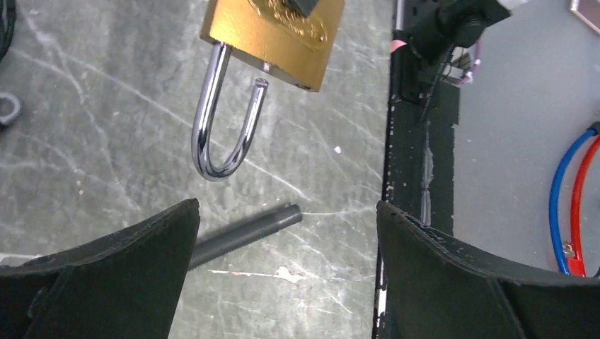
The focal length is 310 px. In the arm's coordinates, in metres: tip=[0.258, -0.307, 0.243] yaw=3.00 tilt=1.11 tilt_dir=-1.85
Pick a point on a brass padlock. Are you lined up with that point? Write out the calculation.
Brass padlock: pixel (255, 30)
Spot straight below the gripper: (240, 221)
Offset right in the picture ≈ -0.023 m (measured parallel to the ground, though from here the point appears right of the landing spot)
Offset up in the picture ≈ 0.070 m
Picture right, in the arm's axes = (cos(yaw), sin(yaw)) = (cos(3.00), sin(3.00)) = (-0.990, 0.141)
Picture up, in the arm's axes = (-sin(yaw), cos(yaw)) = (-0.141, -0.990)
Move = offset right * picture right + offset up * picture up = -0.023 * (-0.990, 0.141) + 0.070 * (-0.141, -0.990) = (0.013, -0.073) m
Target = tip + move = (0.258, -0.307) + (0.013, -0.073) = (0.271, -0.380) m
Length of the move = sqrt(0.013^2 + (-0.073)^2) = 0.074 m
Lined up (within 0.02 m)? 0.074 >= 0.02, so no
